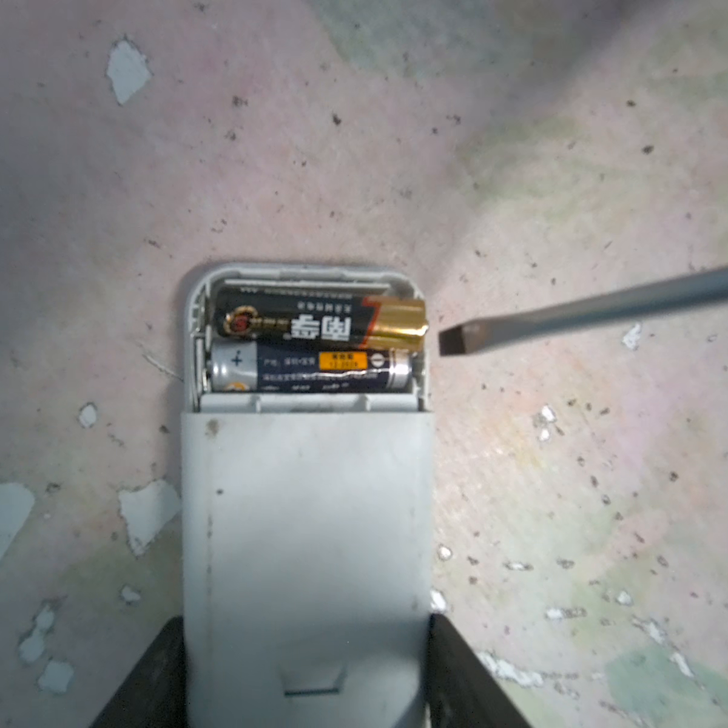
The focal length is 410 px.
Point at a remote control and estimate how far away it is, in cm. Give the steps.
Pixel: (309, 523)
Endpoints: (181, 495), (431, 495)
Apparent size = 431 − 181 = 250 px
Physical size ≈ 5.3 cm
Distance from the camera = focal length × physical size ÷ apparent size = 410 × 5.3 ÷ 250 = 8.7 cm
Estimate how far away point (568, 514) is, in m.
0.106
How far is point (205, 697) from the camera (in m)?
0.083
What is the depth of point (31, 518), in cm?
9.3
